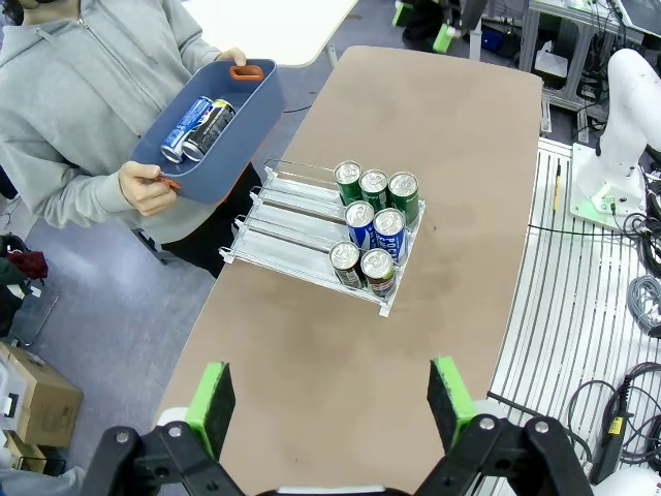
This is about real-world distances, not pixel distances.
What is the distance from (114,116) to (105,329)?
5.647 ft

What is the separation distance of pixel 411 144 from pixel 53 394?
2058 mm

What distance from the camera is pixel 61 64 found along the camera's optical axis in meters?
0.454

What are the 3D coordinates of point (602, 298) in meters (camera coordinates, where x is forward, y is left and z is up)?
(0.714, -0.641, -0.112)

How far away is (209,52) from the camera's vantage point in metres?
0.702

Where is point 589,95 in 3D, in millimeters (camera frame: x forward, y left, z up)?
(1598, -1435, 868)

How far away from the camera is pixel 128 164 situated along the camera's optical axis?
1.716 feet

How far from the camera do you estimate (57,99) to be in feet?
1.545

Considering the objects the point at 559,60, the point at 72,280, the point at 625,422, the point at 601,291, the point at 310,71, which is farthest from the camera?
the point at 310,71

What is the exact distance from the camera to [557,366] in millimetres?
682

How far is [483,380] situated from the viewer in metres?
0.596

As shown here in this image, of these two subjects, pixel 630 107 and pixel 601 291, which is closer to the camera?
pixel 630 107

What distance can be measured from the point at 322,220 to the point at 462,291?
0.324m

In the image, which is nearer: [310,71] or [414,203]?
[414,203]

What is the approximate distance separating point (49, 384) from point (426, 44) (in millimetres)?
3129

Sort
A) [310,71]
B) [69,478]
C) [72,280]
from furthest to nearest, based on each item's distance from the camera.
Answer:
1. [310,71]
2. [72,280]
3. [69,478]

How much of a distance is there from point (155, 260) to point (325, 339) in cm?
162.8

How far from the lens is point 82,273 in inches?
81.58

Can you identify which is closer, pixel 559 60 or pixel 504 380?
pixel 504 380

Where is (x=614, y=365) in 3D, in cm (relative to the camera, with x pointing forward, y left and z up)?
(64.4, -64.0, -26.0)

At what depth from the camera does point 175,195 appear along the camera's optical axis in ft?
1.879

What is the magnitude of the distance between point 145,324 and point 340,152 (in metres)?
1.532

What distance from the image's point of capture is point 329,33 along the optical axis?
1.116 m
